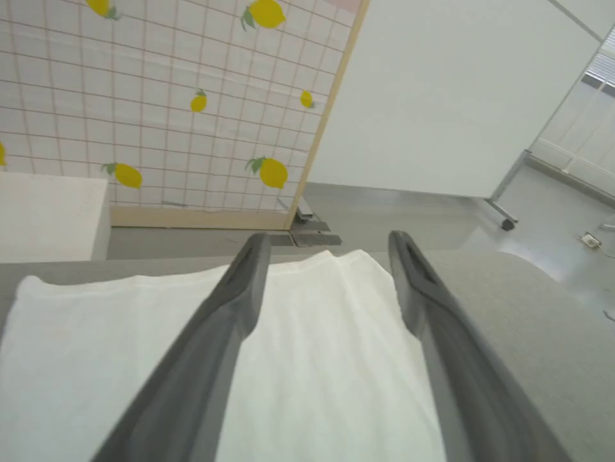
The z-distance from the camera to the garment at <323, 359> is 275 mm.
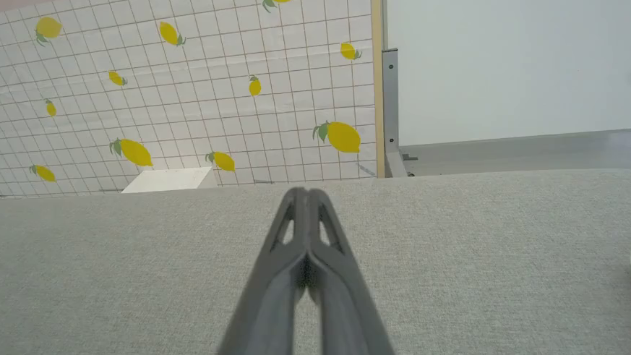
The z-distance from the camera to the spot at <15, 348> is 240 mm.
